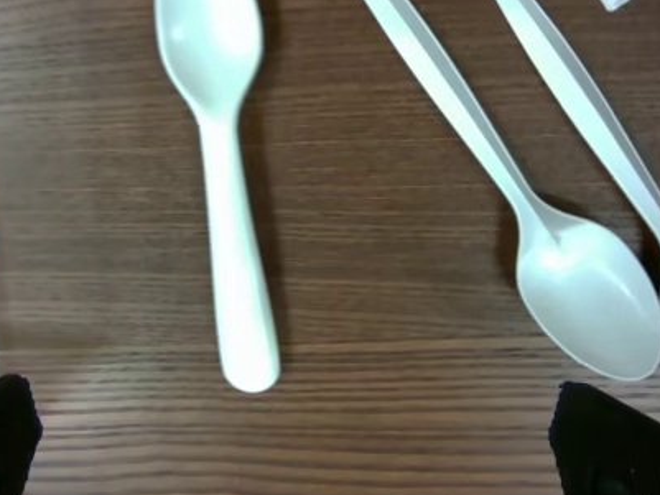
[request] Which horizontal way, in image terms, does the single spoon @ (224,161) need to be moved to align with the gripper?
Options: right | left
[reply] right
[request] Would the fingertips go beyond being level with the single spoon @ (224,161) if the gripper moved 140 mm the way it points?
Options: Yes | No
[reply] Yes
